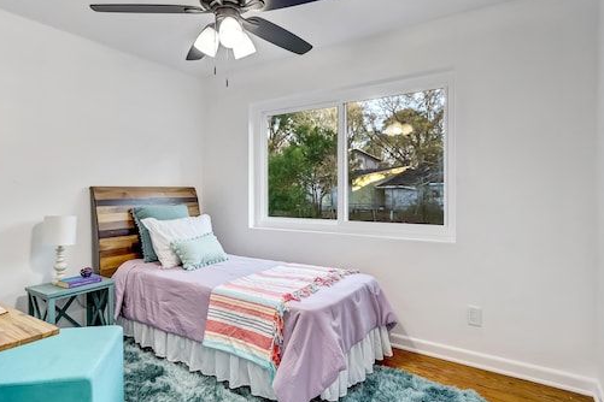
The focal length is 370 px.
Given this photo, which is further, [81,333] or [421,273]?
[421,273]

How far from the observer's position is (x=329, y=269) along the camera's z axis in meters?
2.86

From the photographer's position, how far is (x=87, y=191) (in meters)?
2.95

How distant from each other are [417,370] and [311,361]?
1.02 m

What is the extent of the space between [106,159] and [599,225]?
3497 millimetres

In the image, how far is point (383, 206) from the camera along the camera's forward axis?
10.3ft

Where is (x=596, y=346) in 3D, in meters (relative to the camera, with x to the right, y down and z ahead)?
(1.72, 0.85, 2.37)

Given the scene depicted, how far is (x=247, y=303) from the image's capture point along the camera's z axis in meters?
2.18

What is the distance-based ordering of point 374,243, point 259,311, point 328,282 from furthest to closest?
point 374,243 > point 328,282 > point 259,311

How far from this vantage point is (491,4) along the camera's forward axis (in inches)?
100.0

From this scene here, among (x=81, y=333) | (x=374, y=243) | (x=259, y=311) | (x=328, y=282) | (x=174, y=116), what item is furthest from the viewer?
(x=174, y=116)

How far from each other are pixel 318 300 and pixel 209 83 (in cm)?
279

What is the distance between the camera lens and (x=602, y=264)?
7.32 feet

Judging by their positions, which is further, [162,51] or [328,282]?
[162,51]

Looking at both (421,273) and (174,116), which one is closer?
(421,273)

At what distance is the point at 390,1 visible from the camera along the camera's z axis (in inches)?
96.9

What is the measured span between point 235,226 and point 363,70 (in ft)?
6.34

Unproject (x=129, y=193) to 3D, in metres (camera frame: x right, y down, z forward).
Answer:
(-1.53, -0.07, 3.21)

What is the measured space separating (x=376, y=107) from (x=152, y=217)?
2.13 metres

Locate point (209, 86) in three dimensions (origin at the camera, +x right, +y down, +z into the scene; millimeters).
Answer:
(-1013, -1251, 3964)

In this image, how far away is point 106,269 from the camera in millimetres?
2953

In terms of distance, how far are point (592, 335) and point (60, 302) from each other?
356cm

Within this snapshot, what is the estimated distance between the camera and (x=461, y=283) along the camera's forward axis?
2723 mm
